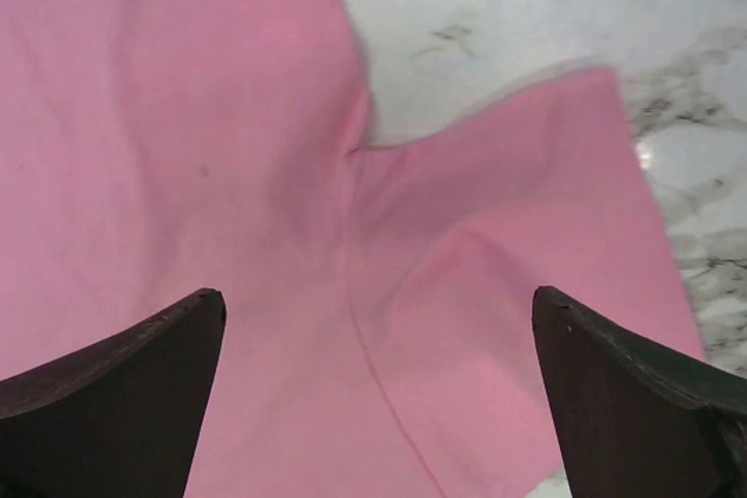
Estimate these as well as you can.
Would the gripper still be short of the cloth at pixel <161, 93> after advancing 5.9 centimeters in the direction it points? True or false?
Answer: True.
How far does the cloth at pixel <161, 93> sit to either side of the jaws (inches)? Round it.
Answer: Left 4 inches.
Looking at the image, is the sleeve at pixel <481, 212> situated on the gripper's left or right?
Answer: Right.
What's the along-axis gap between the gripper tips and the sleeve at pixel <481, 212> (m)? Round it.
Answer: 0.07 meters.
